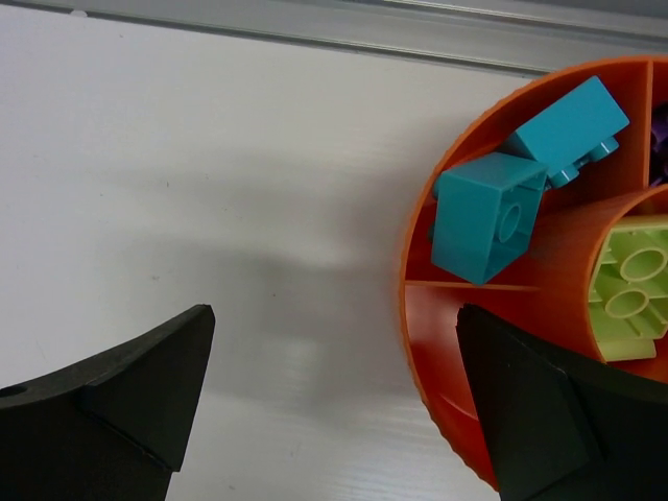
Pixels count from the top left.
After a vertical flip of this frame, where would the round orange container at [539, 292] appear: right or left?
right
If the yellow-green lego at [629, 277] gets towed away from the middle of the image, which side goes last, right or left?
left
